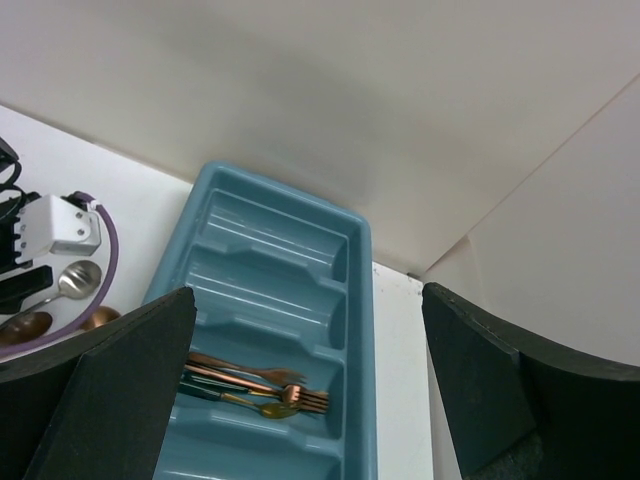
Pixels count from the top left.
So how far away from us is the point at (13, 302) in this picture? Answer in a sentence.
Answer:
The point at (13, 302) has a depth from the camera of 38.9cm.
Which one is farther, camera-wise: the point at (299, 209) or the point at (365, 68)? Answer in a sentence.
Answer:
Of the point at (299, 209) and the point at (365, 68), the one farther from the camera is the point at (299, 209).
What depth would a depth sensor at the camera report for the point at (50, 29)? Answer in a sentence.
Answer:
The depth of the point at (50, 29) is 53.6cm.
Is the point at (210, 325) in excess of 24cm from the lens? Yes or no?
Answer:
yes
